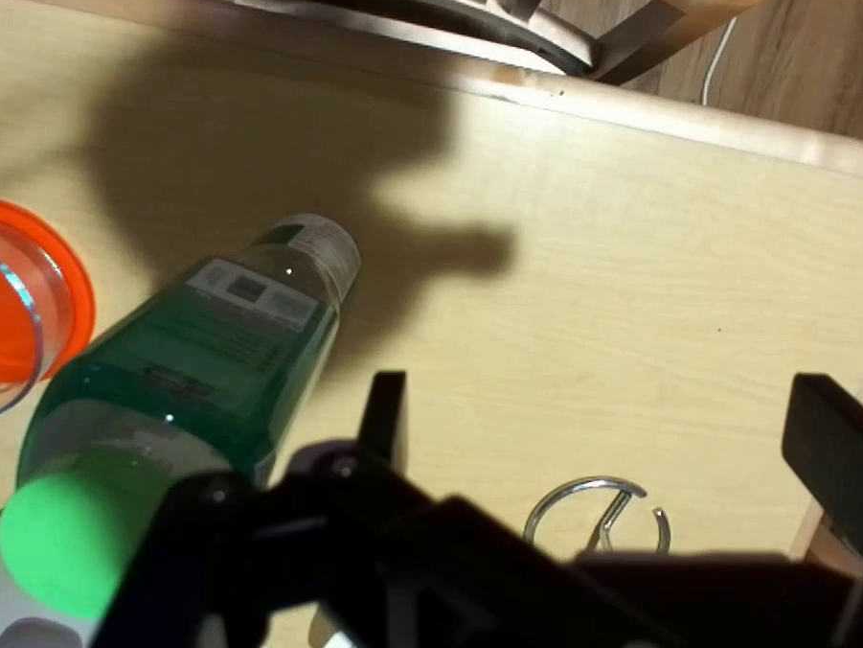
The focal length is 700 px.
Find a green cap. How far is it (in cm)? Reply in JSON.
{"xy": [78, 513], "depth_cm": 21.9}
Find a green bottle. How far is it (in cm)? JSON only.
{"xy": [167, 407], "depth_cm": 25.5}
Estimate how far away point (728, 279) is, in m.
0.58
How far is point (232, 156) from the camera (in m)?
0.54
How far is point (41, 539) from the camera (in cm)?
21.9
